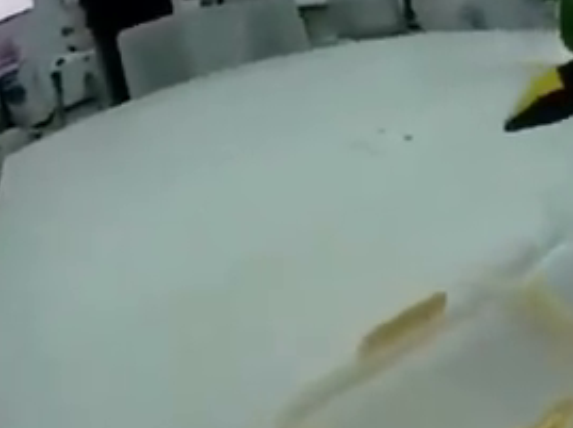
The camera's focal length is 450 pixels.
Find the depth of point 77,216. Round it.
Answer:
Approximately 0.50 m.
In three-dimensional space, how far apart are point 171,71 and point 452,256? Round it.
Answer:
Approximately 0.83 m.
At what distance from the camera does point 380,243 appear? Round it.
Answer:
Approximately 0.35 m.
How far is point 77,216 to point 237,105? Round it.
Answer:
Approximately 0.34 m.
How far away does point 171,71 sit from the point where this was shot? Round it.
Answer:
Approximately 0.96 m.
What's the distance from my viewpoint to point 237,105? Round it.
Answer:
Approximately 0.74 m.
